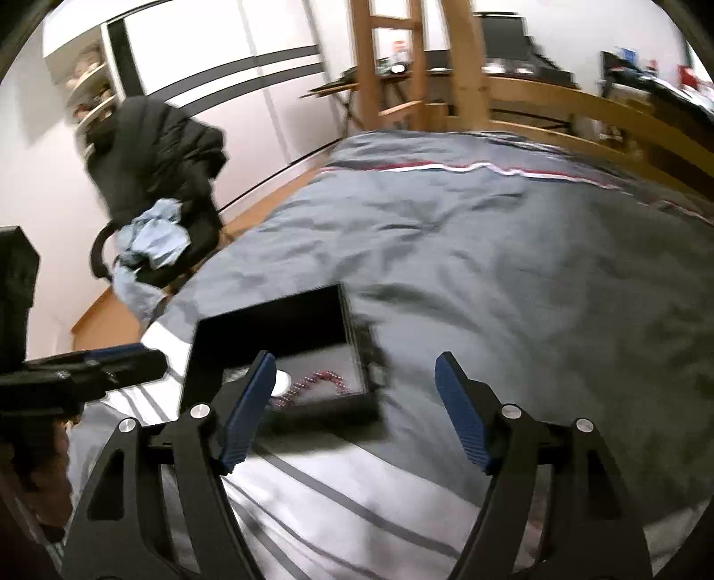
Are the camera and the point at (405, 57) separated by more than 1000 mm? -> yep
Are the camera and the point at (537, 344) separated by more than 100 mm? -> yep
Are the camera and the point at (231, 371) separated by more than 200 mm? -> yep
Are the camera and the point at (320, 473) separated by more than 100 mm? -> yep
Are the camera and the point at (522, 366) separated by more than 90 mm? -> yep
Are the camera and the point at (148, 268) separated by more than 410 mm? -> yep
